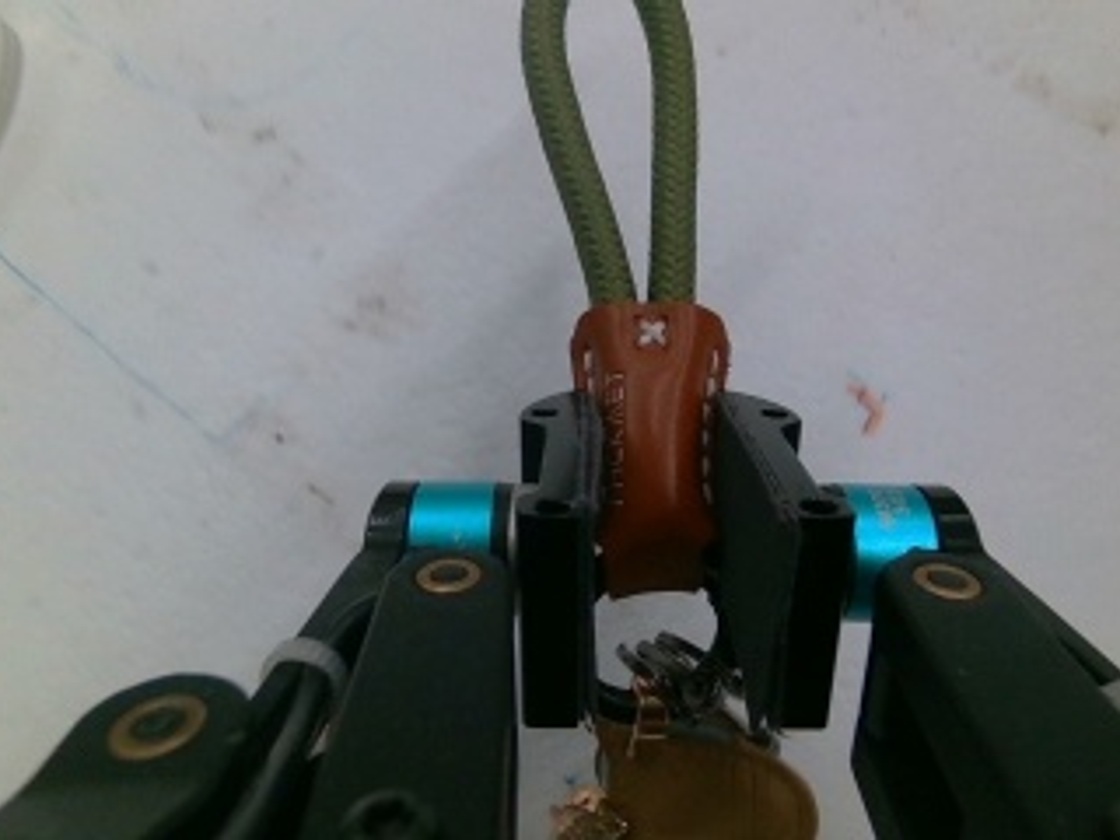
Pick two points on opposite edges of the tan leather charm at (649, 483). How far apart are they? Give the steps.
True size ≈ 4.4 cm
Opposite edges: (649, 306), (649, 589)
Size in the image = 589 - 306 = 283 px
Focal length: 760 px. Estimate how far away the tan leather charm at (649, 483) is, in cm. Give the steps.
Depth = focal length * true size / size in the image = 760 * 4.4 / 283 = 11.8 cm
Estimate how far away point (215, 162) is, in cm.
17.8
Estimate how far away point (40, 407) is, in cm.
16.2
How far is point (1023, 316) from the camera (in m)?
0.162
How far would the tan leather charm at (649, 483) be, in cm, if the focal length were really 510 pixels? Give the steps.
Depth = focal length * true size / size in the image = 510 * 4.4 / 283 = 7.9 cm
